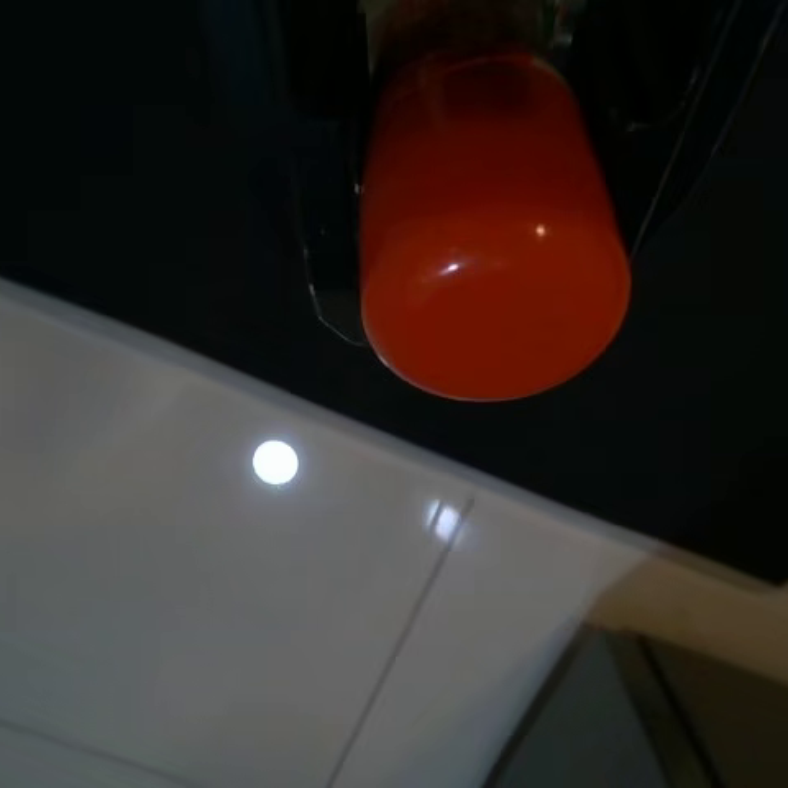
the orange bottle at column 486, row 232 measured length (cm) = 3.8
width of the orange bottle at column 486, row 232 (cm) = 2.6
